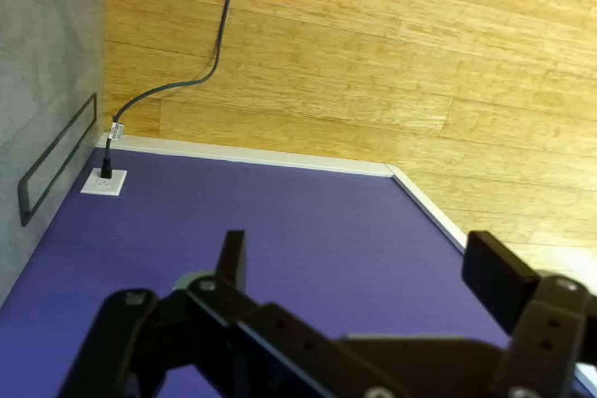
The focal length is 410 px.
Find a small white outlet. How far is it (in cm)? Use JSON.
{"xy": [100, 187], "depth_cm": 85.5}
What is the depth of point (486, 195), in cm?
146.1
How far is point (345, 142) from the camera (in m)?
1.247
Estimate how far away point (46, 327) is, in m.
0.535
